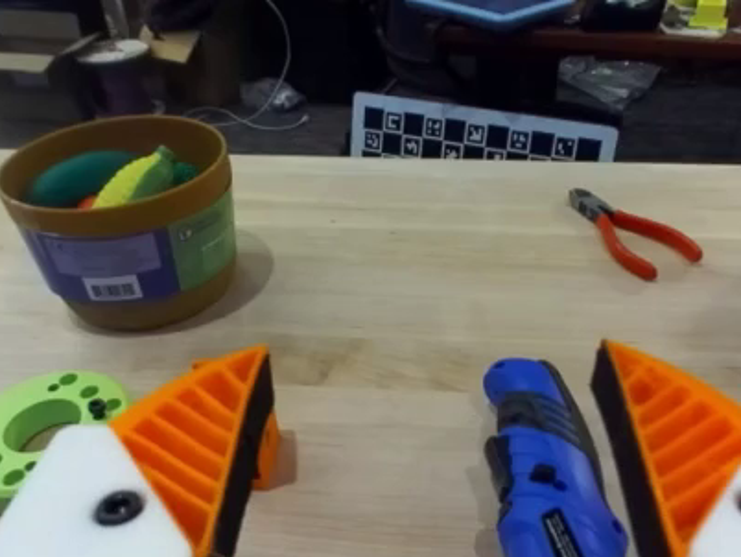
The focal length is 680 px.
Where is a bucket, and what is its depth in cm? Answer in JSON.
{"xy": [135, 260], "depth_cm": 40.4}
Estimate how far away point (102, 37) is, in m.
3.143
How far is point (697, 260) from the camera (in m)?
0.507
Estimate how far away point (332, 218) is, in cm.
56.1
